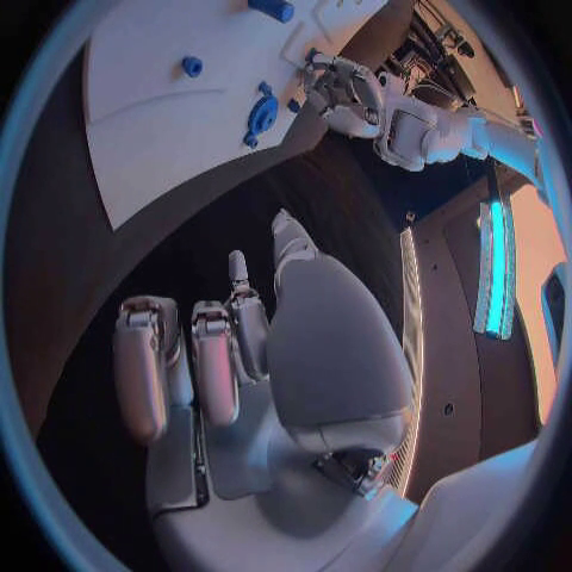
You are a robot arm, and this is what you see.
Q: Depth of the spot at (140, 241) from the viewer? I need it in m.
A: Its depth is about 0.188m.
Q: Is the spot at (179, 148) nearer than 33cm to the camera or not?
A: yes
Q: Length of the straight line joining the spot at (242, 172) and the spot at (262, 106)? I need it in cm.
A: Around 17.1cm.
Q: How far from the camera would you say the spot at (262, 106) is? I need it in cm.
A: 18.2cm from the camera.
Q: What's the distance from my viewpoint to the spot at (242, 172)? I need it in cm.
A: About 34.1cm.
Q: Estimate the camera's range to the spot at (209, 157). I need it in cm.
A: Roughly 20.0cm.
